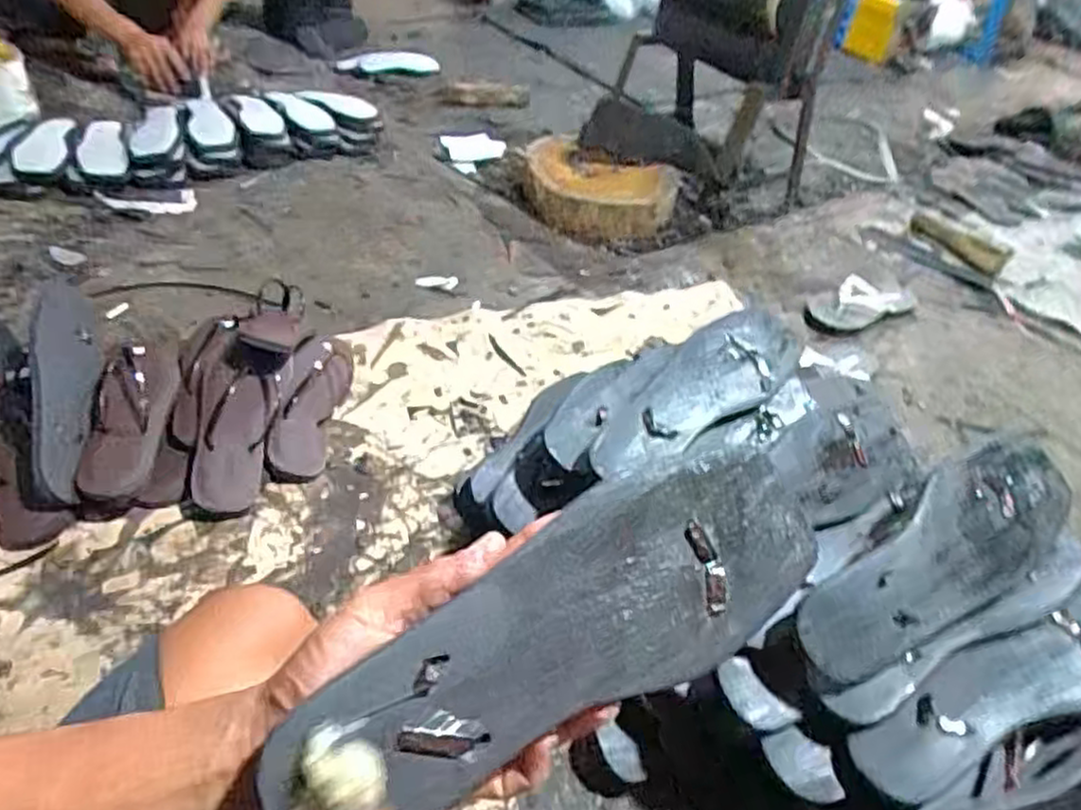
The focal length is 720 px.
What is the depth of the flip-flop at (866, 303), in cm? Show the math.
Edge pixels: (808, 324), (903, 288)
True span ≈ 18.4 cm
Span in pixels = √((903 - 808)² + (324 - 288)²) = 102 px
Depth = focal length × true span / span in pixels = 720 × 18.4 / 102 = 129.9 cm
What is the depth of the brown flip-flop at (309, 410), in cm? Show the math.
Edge pixels: (333, 338), (285, 483)
True span ≈ 19.5 cm
Span in pixels = √((333 - 285)² + (483 - 338)²) = 153 px
Depth = focal length × true span / span in pixels = 720 × 19.5 / 153 = 91.8 cm
